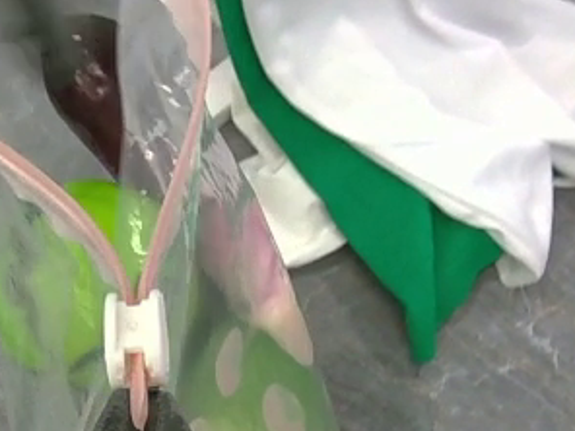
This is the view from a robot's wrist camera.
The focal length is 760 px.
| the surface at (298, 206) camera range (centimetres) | 46.6 |
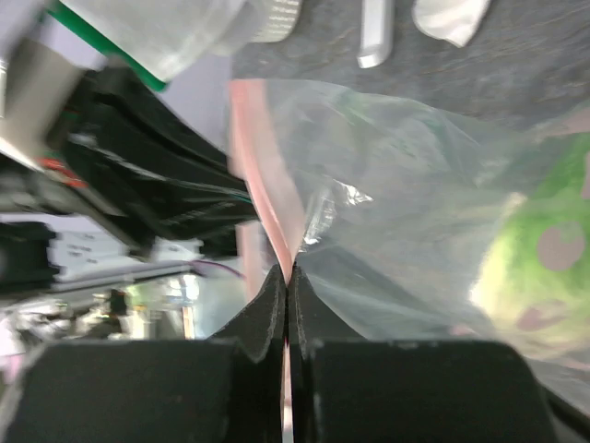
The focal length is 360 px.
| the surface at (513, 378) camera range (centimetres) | 3.2 |
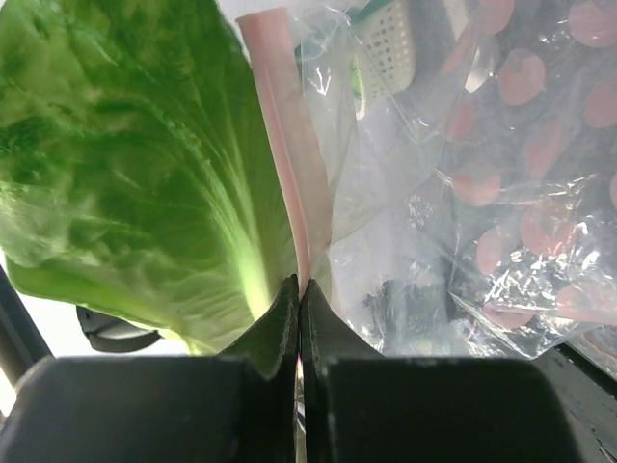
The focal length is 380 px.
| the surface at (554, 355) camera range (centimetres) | 37.4 |
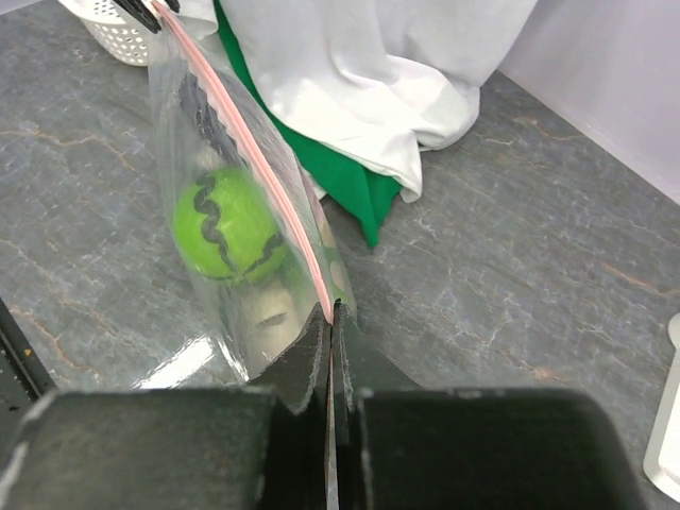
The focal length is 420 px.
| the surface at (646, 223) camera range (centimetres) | 53.2 |
